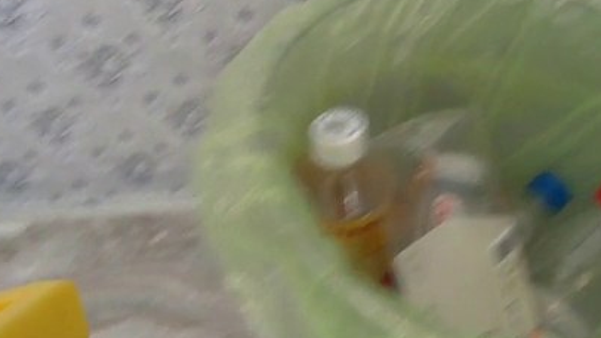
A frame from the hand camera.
(1) Suppose something hits the brown bottle at (347,203) on the side opposite the blue-capped bottle at (549,193). Does the brown bottle at (347,203) move left or right in the image?
Solution: Right.
(2) Splitting the picture with one vertical line so the brown bottle at (347,203) and the blue-capped bottle at (549,193) land on different sides, which side gets the brown bottle at (347,203): right or left?
Solution: Left.
